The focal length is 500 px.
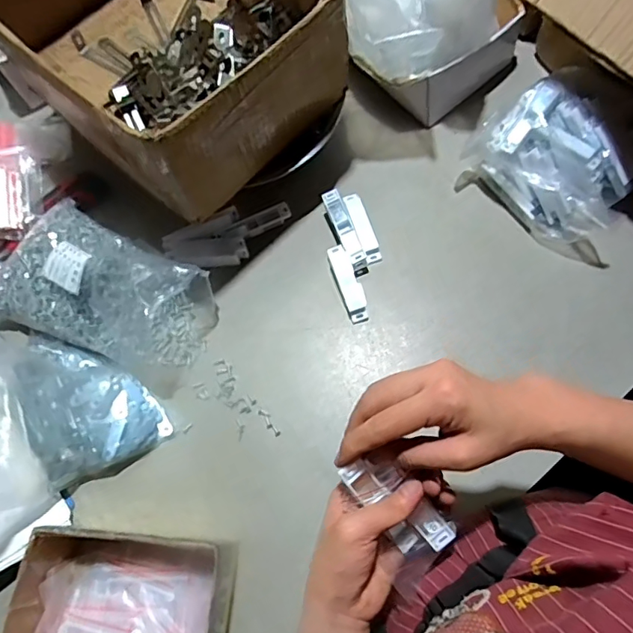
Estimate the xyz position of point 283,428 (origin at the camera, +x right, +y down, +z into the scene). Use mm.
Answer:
(-35, 124, 538)

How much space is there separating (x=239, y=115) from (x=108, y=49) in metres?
0.255

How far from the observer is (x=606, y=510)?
0.279 metres

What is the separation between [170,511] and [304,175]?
0.408 meters

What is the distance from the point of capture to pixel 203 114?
18.49 inches

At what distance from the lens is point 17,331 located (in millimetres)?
609

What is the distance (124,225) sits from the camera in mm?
689

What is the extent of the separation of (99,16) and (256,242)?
31.6cm

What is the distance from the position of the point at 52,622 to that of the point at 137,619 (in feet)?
0.273

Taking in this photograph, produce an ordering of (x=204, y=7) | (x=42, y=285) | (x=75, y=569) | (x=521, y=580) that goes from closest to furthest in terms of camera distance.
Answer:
1. (x=521, y=580)
2. (x=75, y=569)
3. (x=42, y=285)
4. (x=204, y=7)

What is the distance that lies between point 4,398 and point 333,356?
1.091 ft

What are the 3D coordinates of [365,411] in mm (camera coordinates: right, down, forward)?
(35, 66, 334)

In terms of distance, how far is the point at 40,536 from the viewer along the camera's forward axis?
0.448 meters

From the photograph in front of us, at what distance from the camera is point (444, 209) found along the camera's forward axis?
62.0 cm

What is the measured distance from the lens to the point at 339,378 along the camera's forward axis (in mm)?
558

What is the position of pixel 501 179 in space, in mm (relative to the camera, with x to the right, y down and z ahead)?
(223, -159, 604)

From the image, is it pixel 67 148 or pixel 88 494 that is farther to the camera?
pixel 67 148

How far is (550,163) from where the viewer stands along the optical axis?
1.900 feet

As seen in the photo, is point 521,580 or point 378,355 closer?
point 521,580

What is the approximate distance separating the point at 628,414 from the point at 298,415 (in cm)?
32.4

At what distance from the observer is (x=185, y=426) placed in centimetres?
55.3

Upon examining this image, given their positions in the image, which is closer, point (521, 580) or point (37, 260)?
point (521, 580)

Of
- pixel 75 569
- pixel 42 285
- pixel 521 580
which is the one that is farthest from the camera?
pixel 42 285
